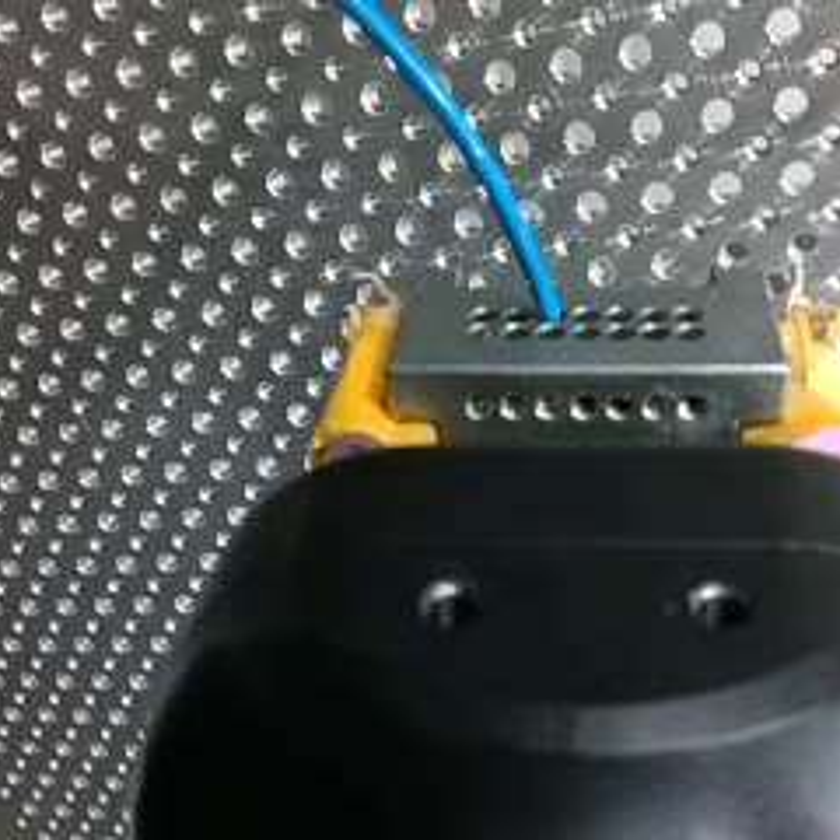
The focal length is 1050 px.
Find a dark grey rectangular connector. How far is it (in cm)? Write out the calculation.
Position in the image: (659, 369)
Edges: (388, 385), (782, 353)
Apparent size = sqrt((782 - 388)^2 + (385 - 353)^2) = 395 px
Physical size ≈ 4.7 cm
Depth = focal length * physical size / apparent size = 1050 * 4.7 / 395 = 12.5 cm
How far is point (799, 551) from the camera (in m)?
0.080
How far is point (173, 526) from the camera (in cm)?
41.6
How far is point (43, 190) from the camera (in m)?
0.363
